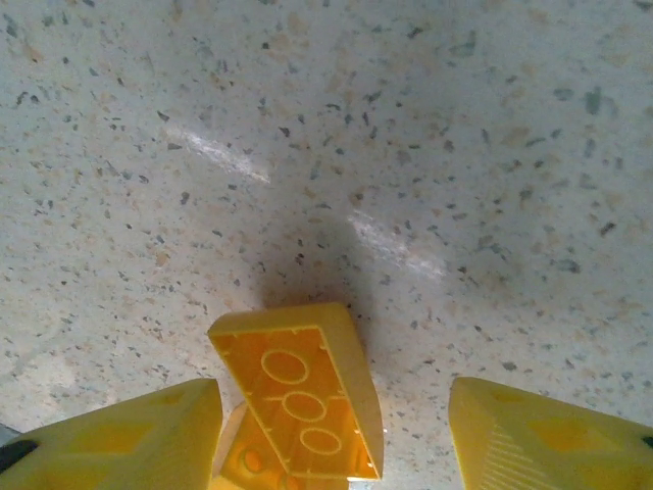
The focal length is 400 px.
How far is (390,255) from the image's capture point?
0.343ft

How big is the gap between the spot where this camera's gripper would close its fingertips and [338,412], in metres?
0.024

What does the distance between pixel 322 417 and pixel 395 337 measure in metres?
0.031

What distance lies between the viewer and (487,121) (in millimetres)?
83

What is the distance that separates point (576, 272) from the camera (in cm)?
9.6

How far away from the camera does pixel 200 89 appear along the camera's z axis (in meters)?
0.092

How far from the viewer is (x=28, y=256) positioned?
0.440 ft

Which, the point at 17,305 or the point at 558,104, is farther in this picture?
the point at 17,305

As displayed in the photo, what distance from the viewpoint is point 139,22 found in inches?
3.40

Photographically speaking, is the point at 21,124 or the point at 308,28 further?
the point at 21,124

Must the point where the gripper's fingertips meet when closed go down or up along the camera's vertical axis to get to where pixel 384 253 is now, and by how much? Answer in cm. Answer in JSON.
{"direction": "up", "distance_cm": 3.3}

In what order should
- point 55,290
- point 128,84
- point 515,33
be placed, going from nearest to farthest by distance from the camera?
point 515,33 → point 128,84 → point 55,290

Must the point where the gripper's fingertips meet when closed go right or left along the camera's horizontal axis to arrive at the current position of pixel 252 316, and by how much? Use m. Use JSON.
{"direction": "left", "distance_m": 0.021}

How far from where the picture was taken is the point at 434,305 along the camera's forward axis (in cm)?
11.0

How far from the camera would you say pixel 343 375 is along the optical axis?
10.0 cm

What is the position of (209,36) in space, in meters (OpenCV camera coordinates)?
(-0.025, -0.046, 0.085)

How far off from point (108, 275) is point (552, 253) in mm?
131

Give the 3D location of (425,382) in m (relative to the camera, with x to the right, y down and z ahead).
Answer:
(0.031, 0.042, 0.126)

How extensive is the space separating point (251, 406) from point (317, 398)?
0.020 meters

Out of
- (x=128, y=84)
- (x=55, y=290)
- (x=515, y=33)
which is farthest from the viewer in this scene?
(x=55, y=290)

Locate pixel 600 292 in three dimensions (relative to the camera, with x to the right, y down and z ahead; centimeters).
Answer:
(6.7, 1.1, 9.8)

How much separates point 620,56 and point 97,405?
0.707ft

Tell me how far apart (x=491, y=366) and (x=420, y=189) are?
0.199 ft

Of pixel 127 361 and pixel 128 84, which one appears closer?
pixel 128 84

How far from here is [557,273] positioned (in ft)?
0.319

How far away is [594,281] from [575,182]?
0.027 m

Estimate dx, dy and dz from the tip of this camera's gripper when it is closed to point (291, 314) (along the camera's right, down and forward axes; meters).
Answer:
(-0.011, -0.018, 0.007)
